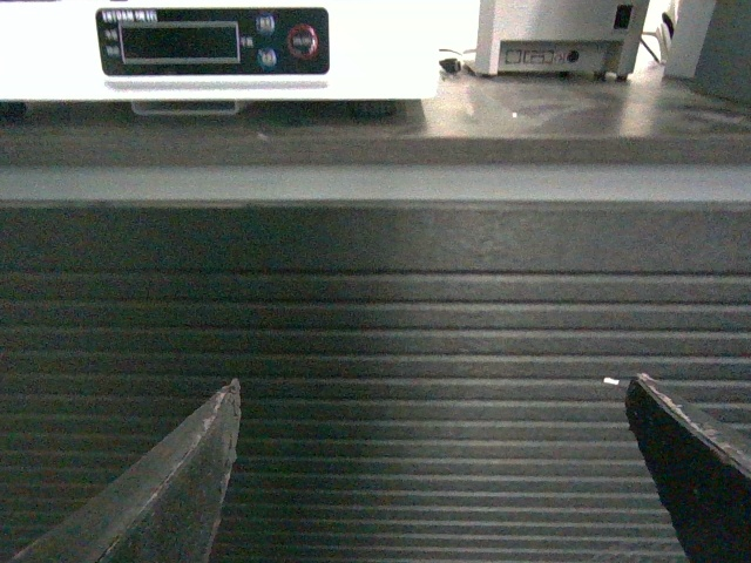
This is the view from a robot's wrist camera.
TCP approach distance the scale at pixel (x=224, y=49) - 25.1 centimeters
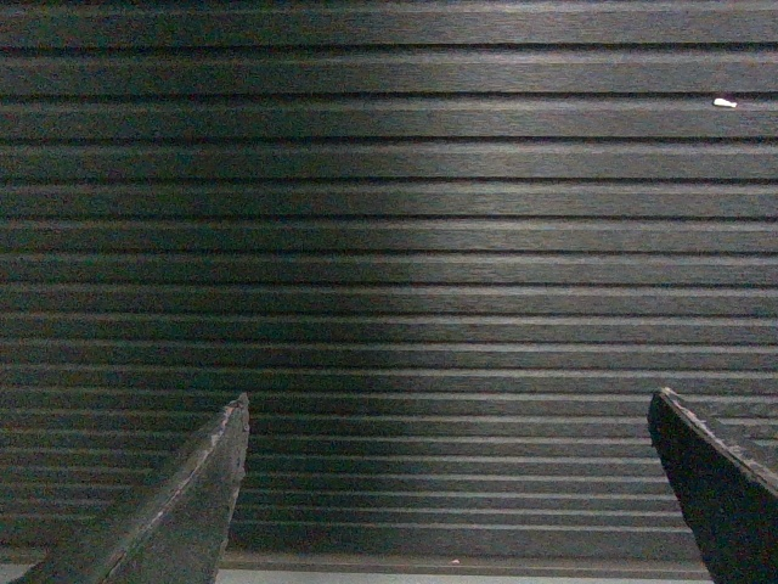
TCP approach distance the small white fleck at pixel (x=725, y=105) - 20.2 centimeters
